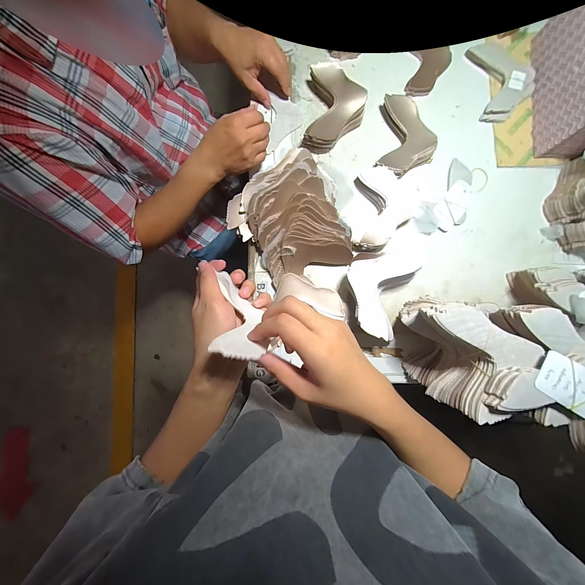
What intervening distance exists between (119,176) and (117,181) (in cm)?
1.1

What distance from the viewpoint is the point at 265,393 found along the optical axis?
333mm

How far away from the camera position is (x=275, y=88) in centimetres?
50.3

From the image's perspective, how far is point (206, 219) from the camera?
67.2cm

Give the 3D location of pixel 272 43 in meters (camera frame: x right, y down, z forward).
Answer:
(-0.036, -0.451, 0.451)

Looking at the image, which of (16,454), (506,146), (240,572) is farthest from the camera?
(16,454)

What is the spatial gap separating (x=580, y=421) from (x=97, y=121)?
2.479ft

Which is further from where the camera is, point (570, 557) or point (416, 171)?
point (416, 171)

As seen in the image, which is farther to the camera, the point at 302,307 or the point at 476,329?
the point at 476,329

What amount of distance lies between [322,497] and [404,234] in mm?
457

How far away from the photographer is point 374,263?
0.44 metres

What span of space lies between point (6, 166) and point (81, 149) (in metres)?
0.08

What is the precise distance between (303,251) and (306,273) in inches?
1.86

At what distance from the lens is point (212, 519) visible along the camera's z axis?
198mm

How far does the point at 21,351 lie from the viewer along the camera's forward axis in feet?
4.70

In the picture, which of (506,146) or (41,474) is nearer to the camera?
(506,146)

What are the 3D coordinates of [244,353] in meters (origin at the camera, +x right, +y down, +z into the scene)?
(-0.043, 0.055, 0.226)

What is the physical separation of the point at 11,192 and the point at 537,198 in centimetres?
90.6

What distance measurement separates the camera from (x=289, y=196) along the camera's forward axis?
427 mm

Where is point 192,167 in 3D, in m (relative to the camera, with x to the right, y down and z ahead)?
(-0.177, -0.220, 0.440)

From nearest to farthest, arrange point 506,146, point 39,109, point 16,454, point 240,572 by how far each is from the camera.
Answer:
1. point 240,572
2. point 39,109
3. point 506,146
4. point 16,454

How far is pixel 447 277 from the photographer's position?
50.5 cm

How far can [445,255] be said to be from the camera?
19.90 inches
